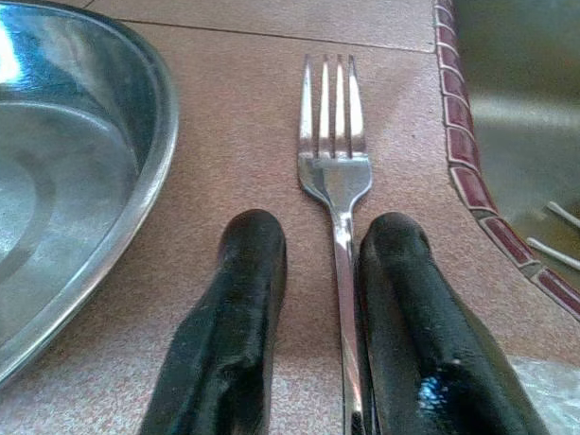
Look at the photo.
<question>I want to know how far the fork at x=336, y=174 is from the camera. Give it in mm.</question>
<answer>125 millimetres</answer>
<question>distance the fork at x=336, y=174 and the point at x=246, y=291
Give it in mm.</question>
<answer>66 millimetres</answer>
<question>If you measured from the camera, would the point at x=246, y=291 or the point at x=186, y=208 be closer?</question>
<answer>the point at x=246, y=291</answer>
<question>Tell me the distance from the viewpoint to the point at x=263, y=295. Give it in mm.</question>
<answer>70 millimetres</answer>
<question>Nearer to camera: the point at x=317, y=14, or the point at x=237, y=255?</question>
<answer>the point at x=237, y=255</answer>
